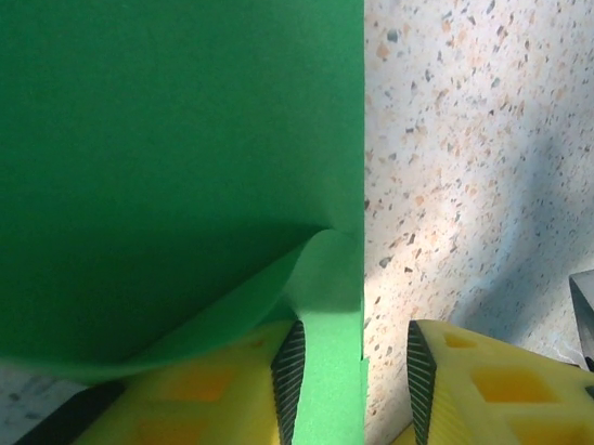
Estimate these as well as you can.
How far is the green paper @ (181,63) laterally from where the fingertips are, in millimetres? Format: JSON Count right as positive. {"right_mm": -23}
